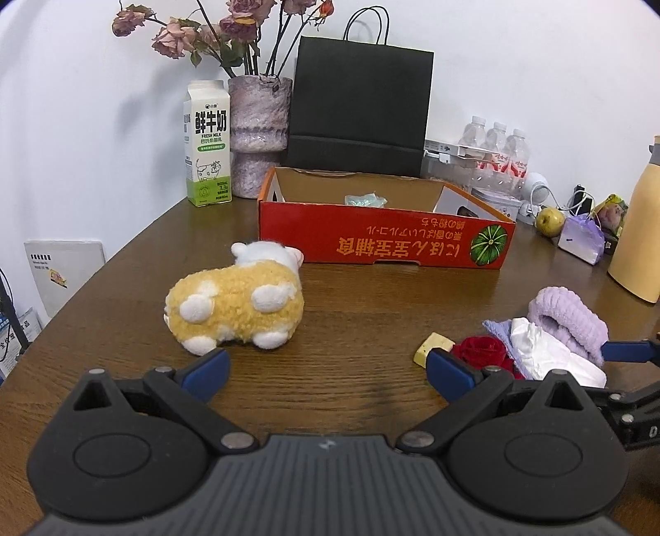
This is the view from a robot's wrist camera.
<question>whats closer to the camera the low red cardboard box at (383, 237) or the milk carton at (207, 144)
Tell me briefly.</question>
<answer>The low red cardboard box is nearer.</answer>
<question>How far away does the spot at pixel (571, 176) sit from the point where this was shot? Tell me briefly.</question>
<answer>I'd say 65.6 cm.</answer>
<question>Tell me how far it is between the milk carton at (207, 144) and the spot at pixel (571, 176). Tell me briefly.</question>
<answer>Straight line: 93.8 cm.</answer>
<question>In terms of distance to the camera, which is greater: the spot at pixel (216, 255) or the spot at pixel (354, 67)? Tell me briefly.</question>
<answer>My answer is the spot at pixel (354, 67).</answer>
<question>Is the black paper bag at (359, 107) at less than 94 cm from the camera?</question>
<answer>yes</answer>
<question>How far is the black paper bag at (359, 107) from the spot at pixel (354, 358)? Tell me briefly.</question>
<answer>approx 46.3 cm</answer>
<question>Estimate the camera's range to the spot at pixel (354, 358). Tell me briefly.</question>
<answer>Its depth is about 22.4 cm.</answer>
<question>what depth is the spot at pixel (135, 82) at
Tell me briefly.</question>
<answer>About 52.3 cm.</answer>
